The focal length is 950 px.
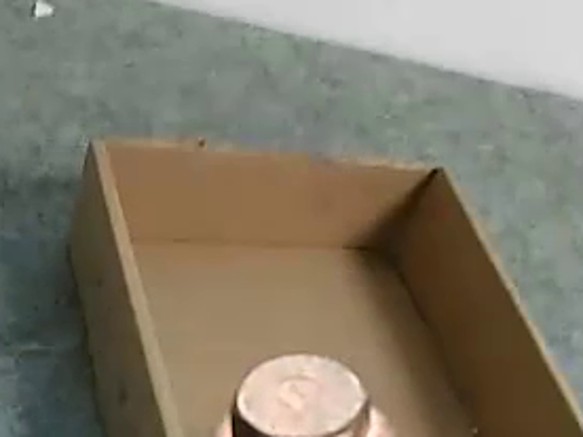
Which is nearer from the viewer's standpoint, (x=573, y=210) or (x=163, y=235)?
(x=163, y=235)

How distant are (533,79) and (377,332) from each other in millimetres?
274

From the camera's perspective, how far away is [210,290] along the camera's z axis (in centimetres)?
38.0

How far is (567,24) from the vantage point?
22.98 inches

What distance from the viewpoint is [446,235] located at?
1.299 ft

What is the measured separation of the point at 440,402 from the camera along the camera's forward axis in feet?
1.226

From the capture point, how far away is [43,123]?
0.416m

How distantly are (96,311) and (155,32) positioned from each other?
0.212 m

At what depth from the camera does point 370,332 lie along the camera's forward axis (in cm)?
39.6

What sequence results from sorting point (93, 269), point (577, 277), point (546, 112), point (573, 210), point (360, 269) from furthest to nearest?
point (546, 112), point (573, 210), point (577, 277), point (360, 269), point (93, 269)

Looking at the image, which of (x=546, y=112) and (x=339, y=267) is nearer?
(x=339, y=267)

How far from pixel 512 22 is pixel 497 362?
0.921ft

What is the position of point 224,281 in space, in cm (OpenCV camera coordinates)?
(-2.7, 2.6, 38.6)

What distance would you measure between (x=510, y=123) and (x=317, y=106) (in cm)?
13.4

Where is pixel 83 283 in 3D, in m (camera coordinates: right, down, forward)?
(-0.075, 0.024, 0.344)

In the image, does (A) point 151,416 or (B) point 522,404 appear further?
(B) point 522,404

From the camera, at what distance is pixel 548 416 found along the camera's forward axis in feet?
1.078

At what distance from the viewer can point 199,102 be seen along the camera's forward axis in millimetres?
469

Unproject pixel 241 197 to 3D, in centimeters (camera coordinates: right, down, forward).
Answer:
(-2.0, -0.9, 39.4)

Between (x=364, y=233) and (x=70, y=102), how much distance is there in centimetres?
14.3

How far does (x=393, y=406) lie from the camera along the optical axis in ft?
1.207

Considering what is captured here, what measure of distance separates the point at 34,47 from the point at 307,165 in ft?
0.480

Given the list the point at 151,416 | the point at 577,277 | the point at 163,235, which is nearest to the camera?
the point at 151,416
